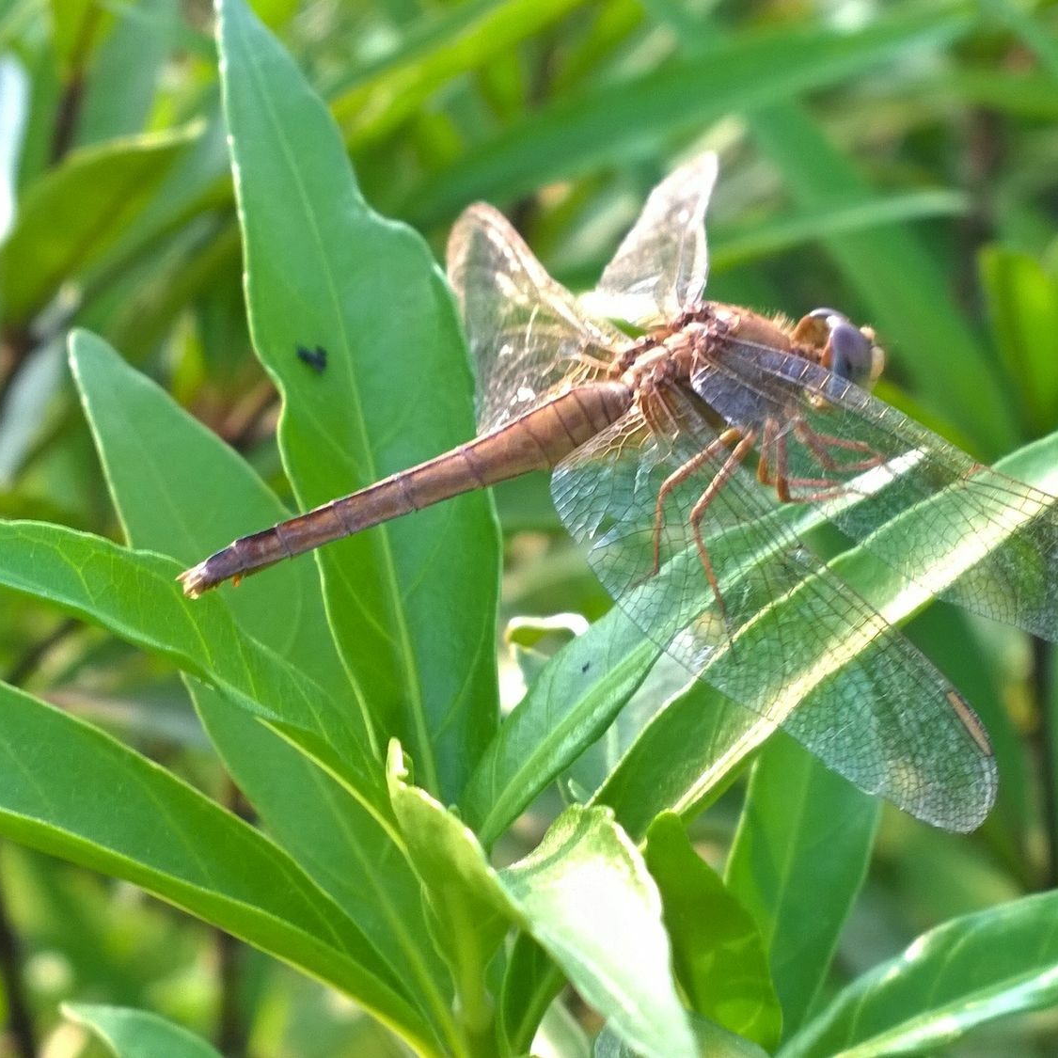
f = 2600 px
**Camera-to-dragonfly range?**
~150 mm

**Camera-to-green leaf @ (273,608) range?**
~133 mm

**Camera-to-spot at pixel (377,583) range?**
~129 mm

**Camera-to-spot at pixel (447,574) range?**
~130 mm

**Camera-to-spot at pixel (75,563) range?**
~110 mm

**Camera-to-spot at pixel (668,380) range?**
~164 mm

**Any idea how far the green leaf @ (273,608) is from the dragonfly @ (752,494)?**
~32 mm

**Based on this photo, what's the distance between the spot at pixel (447,574) and the spot at pixel (377,583)?**
~4 mm

